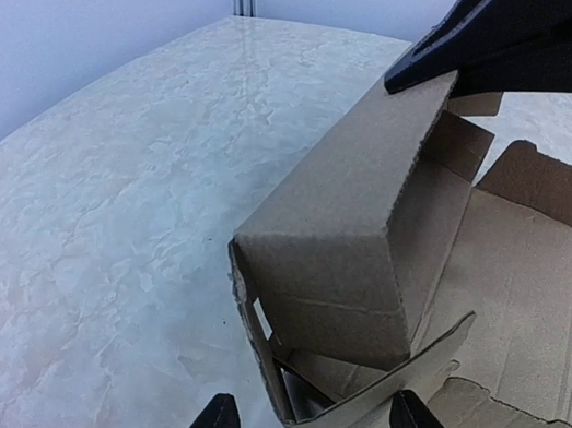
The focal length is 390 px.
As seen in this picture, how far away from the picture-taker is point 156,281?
0.693 ft

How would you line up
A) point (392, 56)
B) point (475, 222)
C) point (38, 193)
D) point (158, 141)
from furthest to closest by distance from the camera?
point (392, 56) → point (158, 141) → point (38, 193) → point (475, 222)

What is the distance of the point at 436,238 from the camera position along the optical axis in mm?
216

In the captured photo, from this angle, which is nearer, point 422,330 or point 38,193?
point 422,330

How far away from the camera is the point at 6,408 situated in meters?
0.147

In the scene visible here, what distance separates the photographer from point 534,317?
17.6 cm

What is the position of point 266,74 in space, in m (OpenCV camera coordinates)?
(-0.023, -0.157, 0.416)

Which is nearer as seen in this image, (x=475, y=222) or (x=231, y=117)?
(x=475, y=222)

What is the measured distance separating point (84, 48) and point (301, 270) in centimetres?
48.3

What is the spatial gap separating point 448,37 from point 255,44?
449 mm

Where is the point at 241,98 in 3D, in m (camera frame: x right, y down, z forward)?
(-0.045, -0.115, 0.372)

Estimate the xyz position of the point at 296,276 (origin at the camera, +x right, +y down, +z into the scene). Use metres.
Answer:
(0.003, 0.016, 0.096)

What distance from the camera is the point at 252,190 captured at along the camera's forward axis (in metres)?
0.267

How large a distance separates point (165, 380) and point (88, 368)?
0.144 ft

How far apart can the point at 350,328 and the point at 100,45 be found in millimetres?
509

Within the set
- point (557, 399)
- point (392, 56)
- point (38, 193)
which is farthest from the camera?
point (392, 56)

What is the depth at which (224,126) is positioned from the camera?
33.3 cm

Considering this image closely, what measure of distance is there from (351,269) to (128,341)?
0.147m

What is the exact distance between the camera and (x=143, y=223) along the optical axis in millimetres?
246

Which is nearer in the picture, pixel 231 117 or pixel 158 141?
pixel 158 141

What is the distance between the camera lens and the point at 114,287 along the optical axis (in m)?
0.208

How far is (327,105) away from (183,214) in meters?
0.185

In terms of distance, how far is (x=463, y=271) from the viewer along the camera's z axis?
0.660 ft
